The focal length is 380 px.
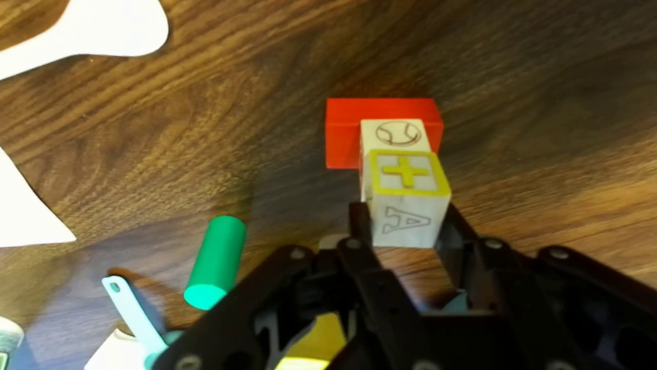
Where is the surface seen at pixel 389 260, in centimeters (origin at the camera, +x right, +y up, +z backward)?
(4.7, -6.0, -30.6)

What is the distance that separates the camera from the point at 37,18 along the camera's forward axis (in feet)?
0.606

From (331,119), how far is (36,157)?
195 mm

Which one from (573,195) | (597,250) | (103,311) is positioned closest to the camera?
(573,195)

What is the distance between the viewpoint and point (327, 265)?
122mm

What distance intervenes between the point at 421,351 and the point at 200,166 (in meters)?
0.204

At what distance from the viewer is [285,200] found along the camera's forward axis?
0.863ft

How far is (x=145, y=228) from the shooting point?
0.284 m

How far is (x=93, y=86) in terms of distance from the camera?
0.208 m

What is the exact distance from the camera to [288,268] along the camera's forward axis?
11.1 cm

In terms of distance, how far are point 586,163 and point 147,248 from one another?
0.320 metres

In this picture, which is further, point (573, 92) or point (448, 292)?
point (448, 292)

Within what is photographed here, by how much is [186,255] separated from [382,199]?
0.218 metres

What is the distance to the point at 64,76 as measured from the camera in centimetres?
20.4

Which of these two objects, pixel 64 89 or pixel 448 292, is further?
pixel 448 292

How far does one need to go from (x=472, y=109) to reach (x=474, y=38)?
41mm

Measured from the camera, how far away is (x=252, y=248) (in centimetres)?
29.8

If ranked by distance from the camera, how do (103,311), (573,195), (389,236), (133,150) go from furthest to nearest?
1. (103,311)
2. (573,195)
3. (133,150)
4. (389,236)

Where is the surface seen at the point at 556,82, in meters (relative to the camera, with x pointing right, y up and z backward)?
(0.122, 0.056, -0.204)

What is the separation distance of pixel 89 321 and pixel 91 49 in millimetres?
301

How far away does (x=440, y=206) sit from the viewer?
143mm

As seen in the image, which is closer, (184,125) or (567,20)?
(567,20)

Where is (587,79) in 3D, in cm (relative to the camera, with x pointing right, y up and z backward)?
(13.8, 5.8, -20.3)
